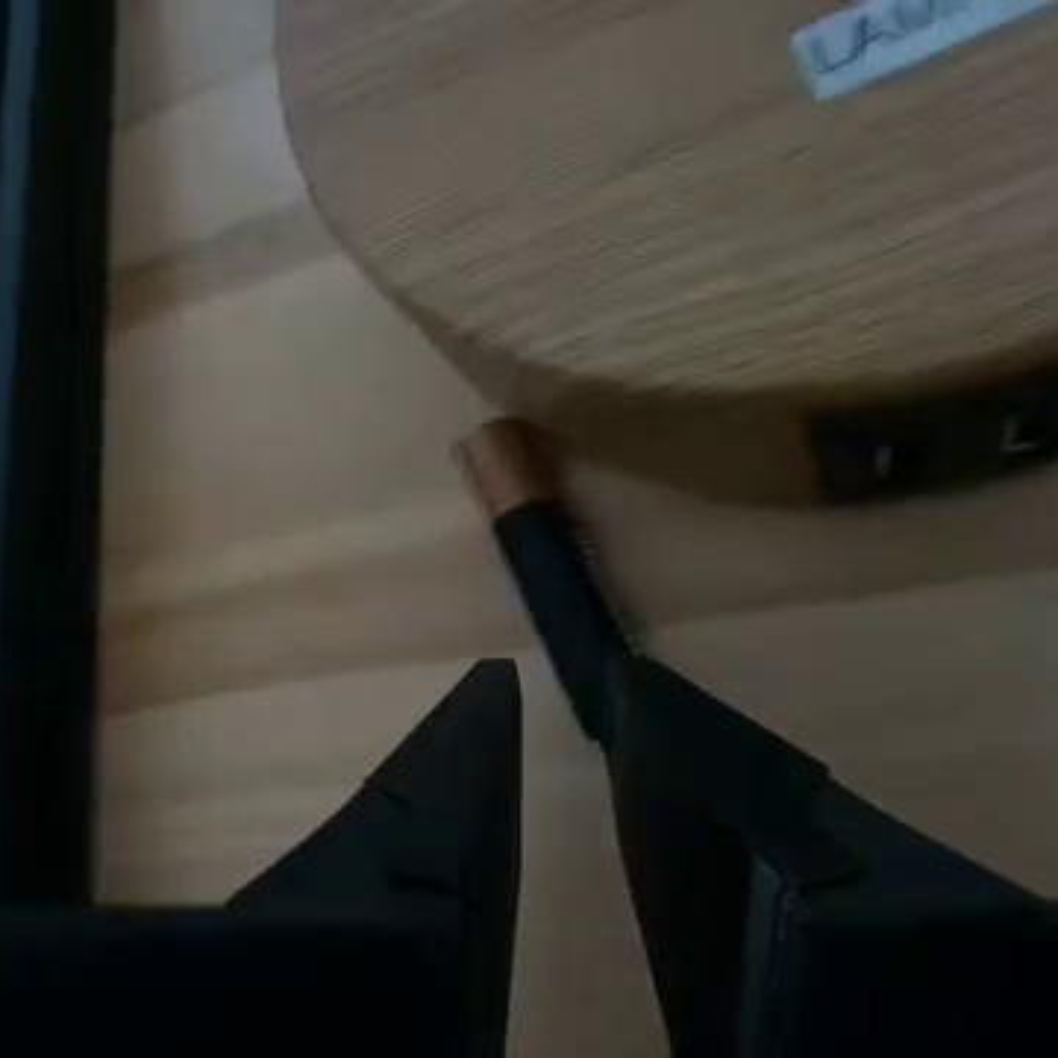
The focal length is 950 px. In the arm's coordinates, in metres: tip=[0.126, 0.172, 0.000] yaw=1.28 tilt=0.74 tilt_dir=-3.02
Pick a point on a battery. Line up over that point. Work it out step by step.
Battery: at (542, 559)
Going straight down, the gripper lands at: (576, 714)
Offset right in the image: about -0.002 m
Offset up in the image: about 0.019 m
Image right, in the arm's axes = (cos(yaw), sin(yaw)) = (cos(1.28), sin(1.28)) = (0.287, 0.958)
Image up, in the arm's axes = (-sin(yaw), cos(yaw)) = (-0.958, 0.287)
Move = offset right * image right + offset up * image up = -0.002 * (0.287, 0.958) + 0.019 * (-0.958, 0.287) = (-0.019, 0.004) m
Target = tip + move = (0.126, 0.172) + (-0.019, 0.004) = (0.107, 0.176) m
Length of the move = sqrt((-0.019)^2 + 0.004^2) = 0.019 m
Already lined up (within 0.02 m)? 0.019 < 0.02, so yes
